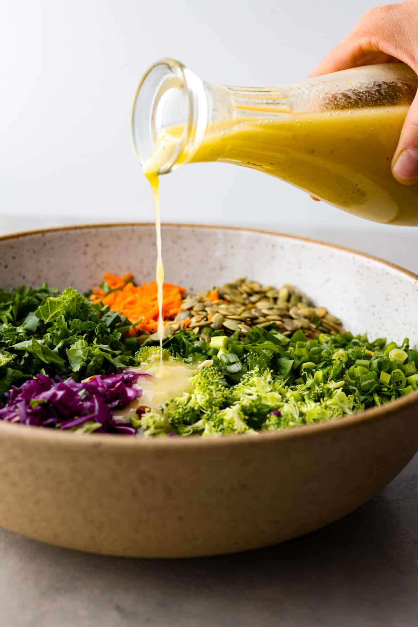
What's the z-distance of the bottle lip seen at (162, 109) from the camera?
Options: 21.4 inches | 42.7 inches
21.4 inches

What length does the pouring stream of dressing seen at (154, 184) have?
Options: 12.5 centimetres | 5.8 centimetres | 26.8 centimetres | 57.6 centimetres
12.5 centimetres

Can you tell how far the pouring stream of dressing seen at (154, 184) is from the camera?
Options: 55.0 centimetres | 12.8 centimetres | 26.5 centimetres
55.0 centimetres

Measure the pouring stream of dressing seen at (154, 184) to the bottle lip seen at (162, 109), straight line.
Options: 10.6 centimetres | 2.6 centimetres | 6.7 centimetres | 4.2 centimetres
4.2 centimetres

